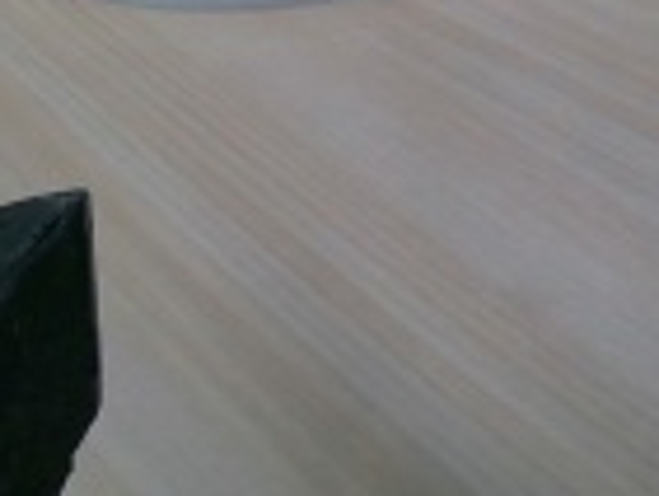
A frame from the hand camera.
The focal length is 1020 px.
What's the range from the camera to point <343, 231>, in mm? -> ~164 mm
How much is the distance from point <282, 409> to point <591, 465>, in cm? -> ~4.4 cm
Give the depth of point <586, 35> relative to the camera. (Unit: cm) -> ~17.2 cm
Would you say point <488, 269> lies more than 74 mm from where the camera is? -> Yes
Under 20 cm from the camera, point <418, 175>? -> Yes
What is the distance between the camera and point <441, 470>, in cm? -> ~14.1 cm
